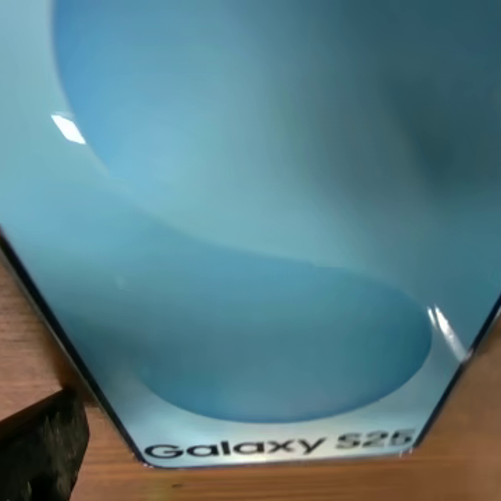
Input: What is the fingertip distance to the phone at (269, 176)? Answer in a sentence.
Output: The straight-line distance between the gripper tips and the phone at (269, 176) is 58 millimeters.
